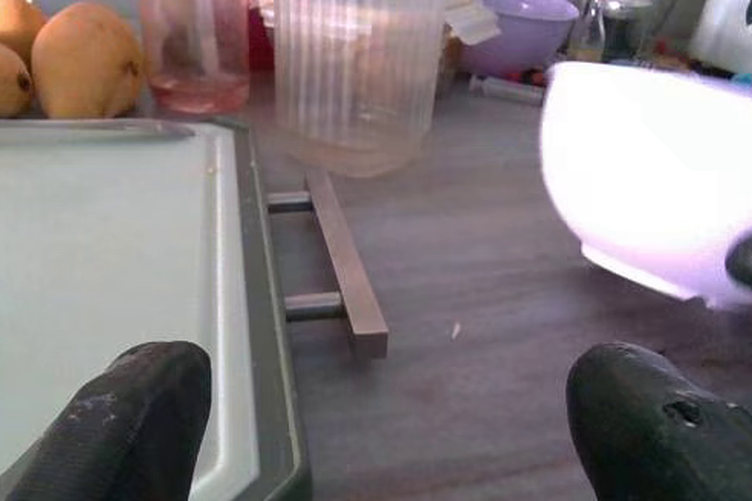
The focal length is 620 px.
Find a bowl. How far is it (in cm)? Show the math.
Pixel: (668, 165)
Edge pixels: (667, 293), (703, 78)
Apparent size = sqrt((703 - 667)^2 + (293 - 78)^2) = 218 px
Physical size: about 6.5 cm
Distance from the camera = focal length * physical size / apparent size = 620 * 6.5 / 218 = 18.5 cm
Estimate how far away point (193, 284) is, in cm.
18.9
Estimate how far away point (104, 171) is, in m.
0.261
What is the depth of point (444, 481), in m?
0.156
